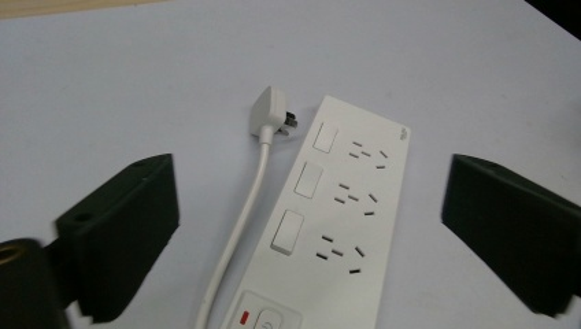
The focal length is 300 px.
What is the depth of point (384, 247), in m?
0.200
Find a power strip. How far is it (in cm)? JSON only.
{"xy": [311, 285], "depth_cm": 18.0}
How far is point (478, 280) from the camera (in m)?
0.223
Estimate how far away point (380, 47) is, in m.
0.351
